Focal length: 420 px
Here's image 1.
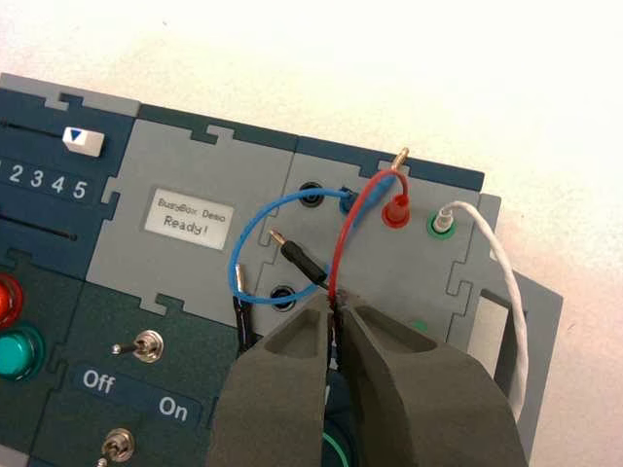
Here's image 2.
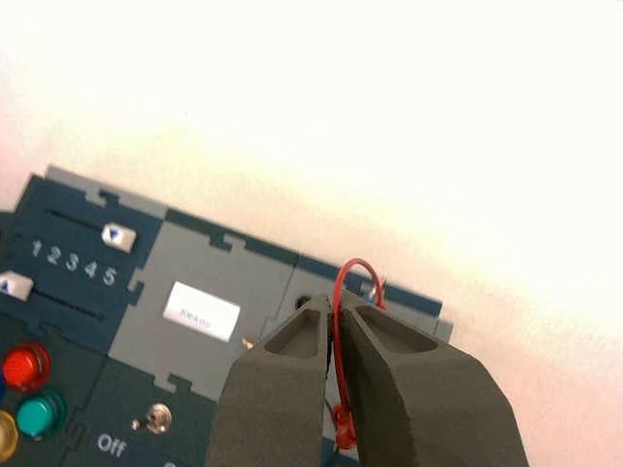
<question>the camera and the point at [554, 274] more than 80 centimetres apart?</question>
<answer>no</answer>
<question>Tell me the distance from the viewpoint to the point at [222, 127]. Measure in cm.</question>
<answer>39.3 centimetres</answer>
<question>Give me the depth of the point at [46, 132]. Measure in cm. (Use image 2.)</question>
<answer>40.4 centimetres</answer>
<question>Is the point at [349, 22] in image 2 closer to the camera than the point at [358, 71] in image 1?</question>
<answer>no</answer>
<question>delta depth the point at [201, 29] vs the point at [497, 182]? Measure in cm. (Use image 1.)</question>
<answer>4.7 centimetres</answer>
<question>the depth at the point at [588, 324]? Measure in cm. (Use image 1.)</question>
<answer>27.4 centimetres</answer>
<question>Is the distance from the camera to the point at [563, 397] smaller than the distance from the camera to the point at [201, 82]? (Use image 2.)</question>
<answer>yes</answer>
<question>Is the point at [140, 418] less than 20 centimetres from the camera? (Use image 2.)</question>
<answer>no</answer>
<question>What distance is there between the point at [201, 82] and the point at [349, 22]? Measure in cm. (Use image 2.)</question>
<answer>15.6 centimetres</answer>
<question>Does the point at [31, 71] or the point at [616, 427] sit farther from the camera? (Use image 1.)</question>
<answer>the point at [31, 71]</answer>
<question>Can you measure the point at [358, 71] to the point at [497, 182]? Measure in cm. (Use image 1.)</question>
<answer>13.2 centimetres</answer>
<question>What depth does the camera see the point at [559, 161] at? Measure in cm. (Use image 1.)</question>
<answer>28.9 centimetres</answer>
